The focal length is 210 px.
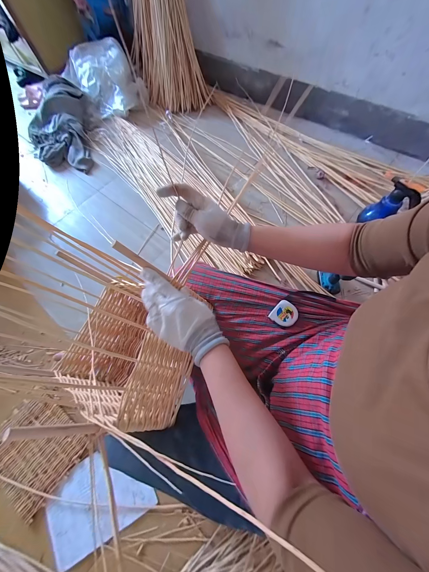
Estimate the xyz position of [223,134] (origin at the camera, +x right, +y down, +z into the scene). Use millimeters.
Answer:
(55, -901, 1247)

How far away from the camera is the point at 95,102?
1.350 m

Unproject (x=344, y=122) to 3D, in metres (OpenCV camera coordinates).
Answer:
(0.721, -0.912, 1.169)

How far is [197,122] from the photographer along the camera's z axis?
4.347 feet

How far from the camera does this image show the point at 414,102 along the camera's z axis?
37.92 inches

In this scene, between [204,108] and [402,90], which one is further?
[204,108]

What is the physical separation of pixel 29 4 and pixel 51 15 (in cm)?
9.8

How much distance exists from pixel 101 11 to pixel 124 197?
116.0 cm

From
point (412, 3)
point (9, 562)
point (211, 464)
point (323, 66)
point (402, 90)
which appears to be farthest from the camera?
point (323, 66)

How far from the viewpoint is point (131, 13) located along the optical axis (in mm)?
1263

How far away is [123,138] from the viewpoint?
127.3 cm

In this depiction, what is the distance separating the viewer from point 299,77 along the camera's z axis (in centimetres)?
114.7

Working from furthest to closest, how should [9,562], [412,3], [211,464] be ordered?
[412,3] > [9,562] > [211,464]

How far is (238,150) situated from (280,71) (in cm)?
49.5

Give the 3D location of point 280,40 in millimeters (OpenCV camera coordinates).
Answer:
(334, -1246, 1065)

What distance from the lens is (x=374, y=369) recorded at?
0.665 ft

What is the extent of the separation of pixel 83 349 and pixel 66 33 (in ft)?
6.500

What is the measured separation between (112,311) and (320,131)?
1.473m

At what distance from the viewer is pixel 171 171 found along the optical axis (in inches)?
44.63

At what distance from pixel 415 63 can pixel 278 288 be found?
4.124 ft

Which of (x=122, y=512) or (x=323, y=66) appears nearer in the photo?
(x=122, y=512)

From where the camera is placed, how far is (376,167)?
3.461 ft
